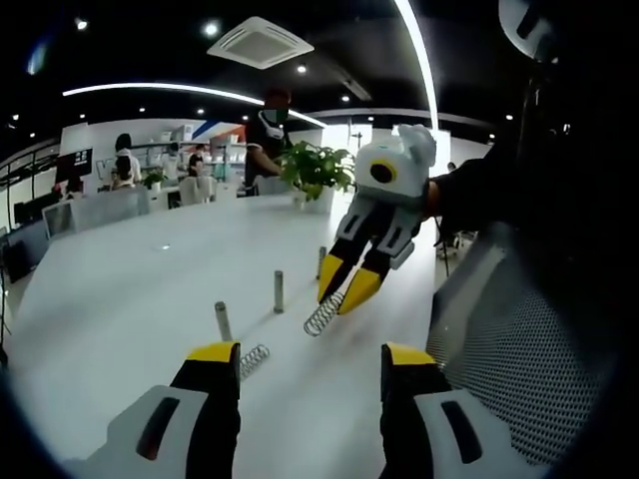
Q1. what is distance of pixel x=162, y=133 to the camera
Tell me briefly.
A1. Pixel x=162, y=133 lies at roughly 354.0 cm from the camera.

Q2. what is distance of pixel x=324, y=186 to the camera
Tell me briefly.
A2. Pixel x=324, y=186 lies at roughly 90.1 cm from the camera.

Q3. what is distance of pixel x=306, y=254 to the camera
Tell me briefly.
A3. Pixel x=306, y=254 lies at roughly 47.1 cm from the camera.

